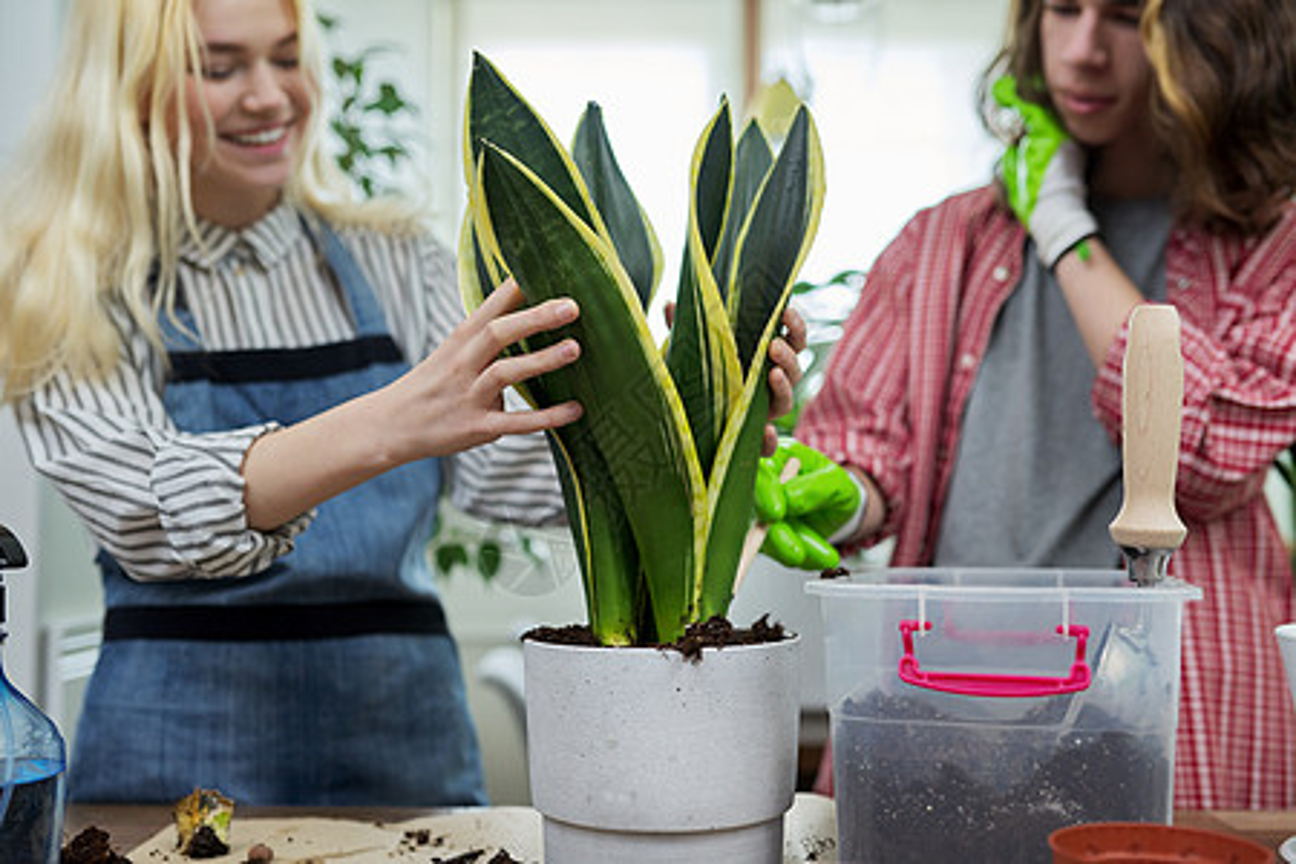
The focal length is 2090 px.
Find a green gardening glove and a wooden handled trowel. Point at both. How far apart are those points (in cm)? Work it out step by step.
Green gardening glove: pixel (1044, 177), depth ≈ 171.3 cm
Wooden handled trowel: pixel (1150, 444), depth ≈ 113.4 cm
Gap across the image ≈ 22.2 cm
Depth gap = 171.3 − 113.4 = 57.9 cm
Total distance = √(gap across the image² + depth gap²) = √(22.2² + 57.9²) = 62.0 cm
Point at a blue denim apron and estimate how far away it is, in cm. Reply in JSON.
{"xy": [295, 623], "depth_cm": 164.9}
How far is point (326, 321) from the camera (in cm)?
173.9
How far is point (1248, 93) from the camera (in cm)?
160.2
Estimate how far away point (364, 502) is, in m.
1.66
